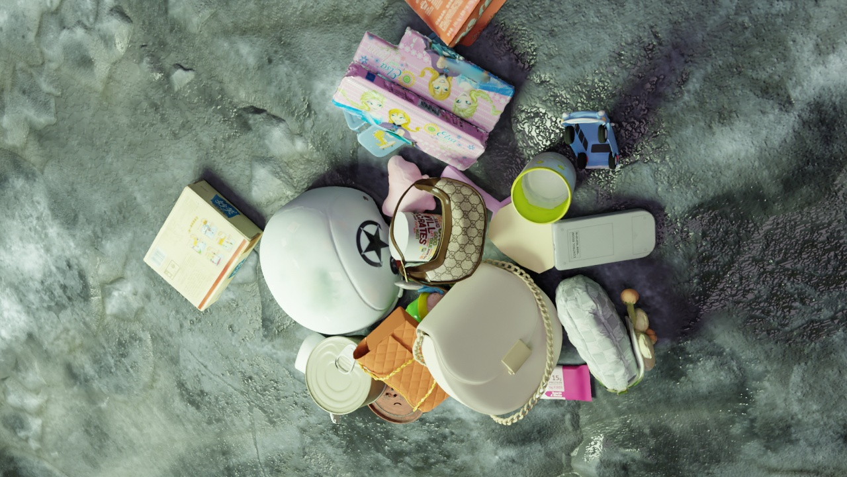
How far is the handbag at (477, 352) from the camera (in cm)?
94.7
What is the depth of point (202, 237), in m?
1.115
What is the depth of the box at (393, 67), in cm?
92.5
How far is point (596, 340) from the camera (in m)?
0.864
